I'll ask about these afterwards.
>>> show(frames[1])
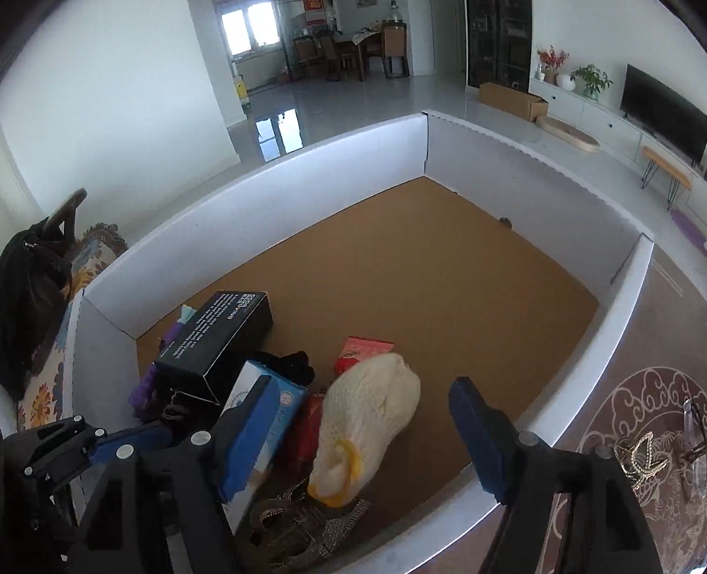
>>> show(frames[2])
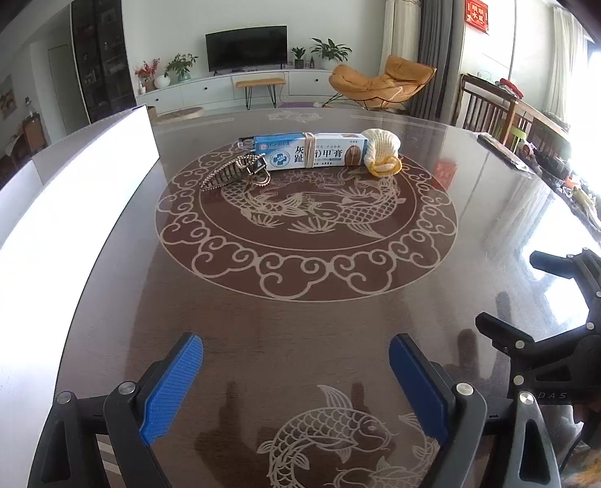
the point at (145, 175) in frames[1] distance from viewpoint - 1321 mm
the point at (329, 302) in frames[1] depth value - 243 mm
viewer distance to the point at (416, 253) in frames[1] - 267 mm
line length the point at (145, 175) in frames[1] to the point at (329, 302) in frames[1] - 1815 mm
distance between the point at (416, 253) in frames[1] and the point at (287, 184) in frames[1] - 138 mm
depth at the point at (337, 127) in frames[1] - 1885 mm
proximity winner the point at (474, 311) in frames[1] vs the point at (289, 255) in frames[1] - the point at (474, 311) in frames[1]
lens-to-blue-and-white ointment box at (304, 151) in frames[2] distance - 291 mm
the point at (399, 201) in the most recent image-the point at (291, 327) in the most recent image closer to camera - the point at (291, 327) in the most recent image
